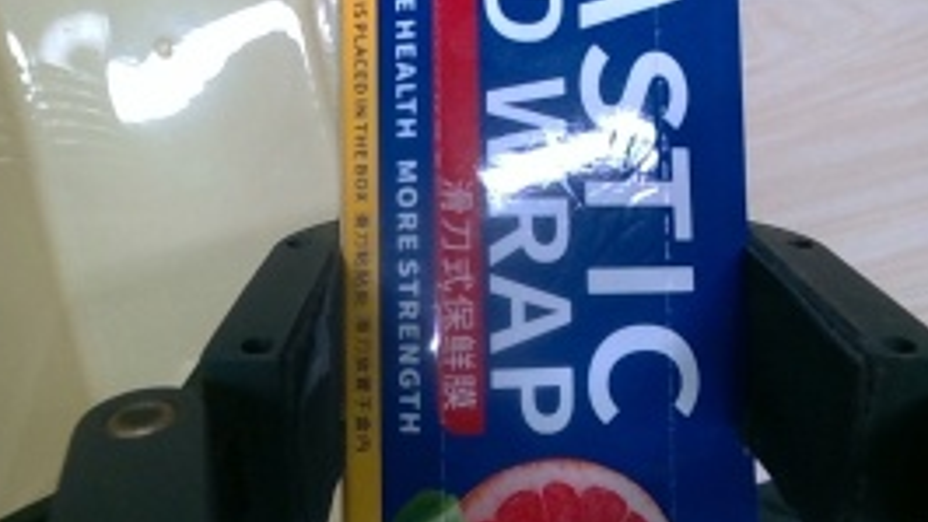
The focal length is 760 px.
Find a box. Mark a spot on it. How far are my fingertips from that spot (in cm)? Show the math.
Where the fingertips would meet: at (531, 282), depth ~ 11.4 cm
Box: at (551, 471), depth ~ 8.9 cm
Ahead = object depth - fingertip depth = 8.9 - 11.4 = -2.5 cm
Right of the fingertips ~ 0.0 cm
Down from the fingertips ~ 2.1 cm
Distance = sqrt(ahead**2 + right**2 + down**2) = sqrt((-2.5)**2 + 0.0**2 + 2.1**2) = 3.3 cm
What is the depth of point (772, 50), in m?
0.40
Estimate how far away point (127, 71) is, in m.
0.35
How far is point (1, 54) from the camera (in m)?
0.34
